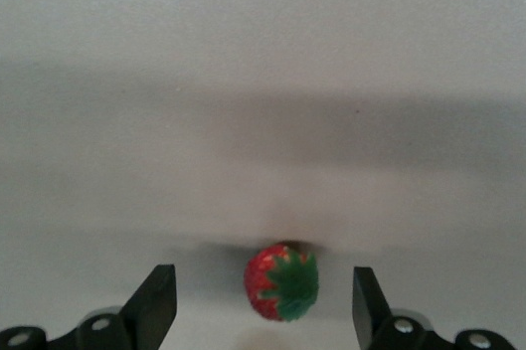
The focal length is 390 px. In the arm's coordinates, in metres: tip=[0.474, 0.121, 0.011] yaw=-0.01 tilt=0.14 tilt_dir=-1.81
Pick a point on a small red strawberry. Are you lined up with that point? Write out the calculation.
Small red strawberry: at (280, 276)
Going straight down, the gripper lands at: (267, 281)
Error right in the image: about 0.006 m
Error up in the image: about 0.005 m
Image right, in the arm's axes = (cos(yaw), sin(yaw)) = (cos(-0.01), sin(-0.01)) = (1.000, -0.010)
Image up, in the arm's axes = (-sin(yaw), cos(yaw)) = (0.010, 1.000)
Move = error right * image right + error up * image up = 0.006 * (1.000, -0.010) + 0.005 * (0.010, 1.000) = (0.006, 0.005) m
Goal = tip + move = (0.474, 0.121) + (0.006, 0.005) = (0.480, 0.126) m
Length of the move = sqrt(0.006^2 + 0.005^2) = 0.008 m
Lined up (within 0.02 m)? 0.008 < 0.02, so yes
